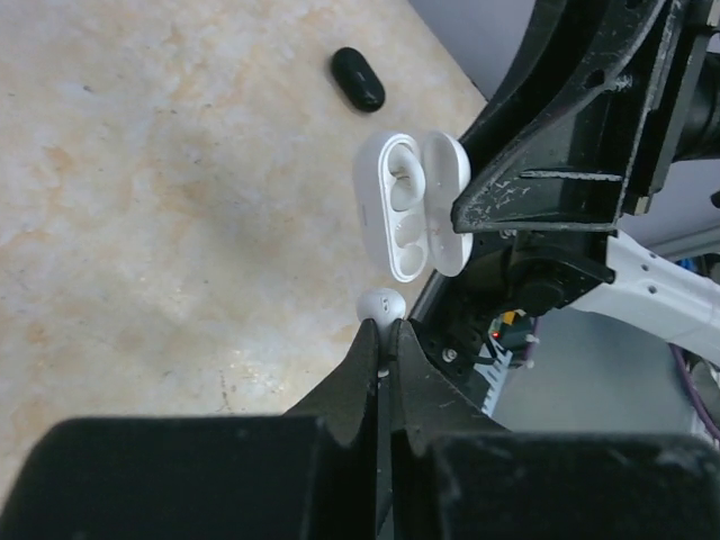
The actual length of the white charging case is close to 6.2 centimeters.
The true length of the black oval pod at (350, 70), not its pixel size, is 6.6 centimeters.
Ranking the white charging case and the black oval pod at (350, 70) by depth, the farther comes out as the black oval pod.
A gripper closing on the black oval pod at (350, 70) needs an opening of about 3.7 centimeters.
